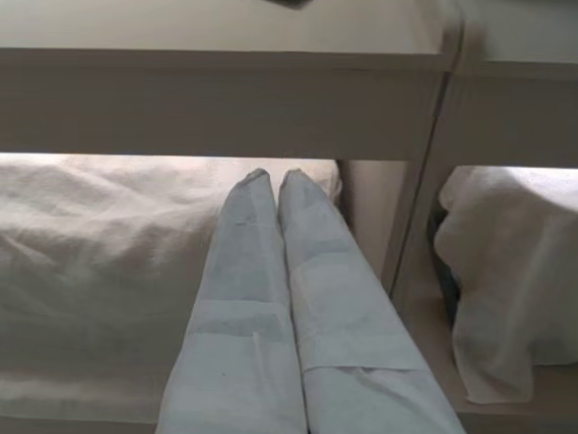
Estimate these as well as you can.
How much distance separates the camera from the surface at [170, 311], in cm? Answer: 81.3 cm
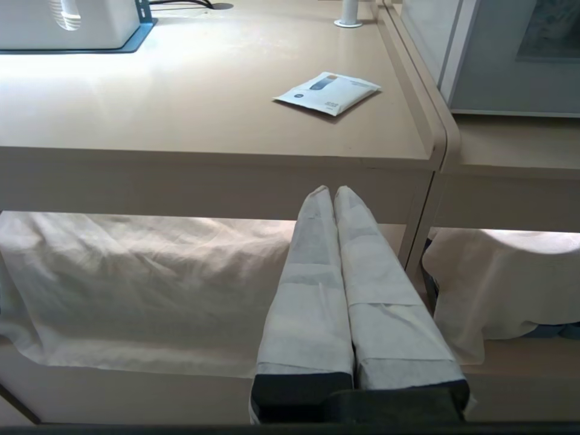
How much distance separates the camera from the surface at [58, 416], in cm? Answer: 100.6 cm
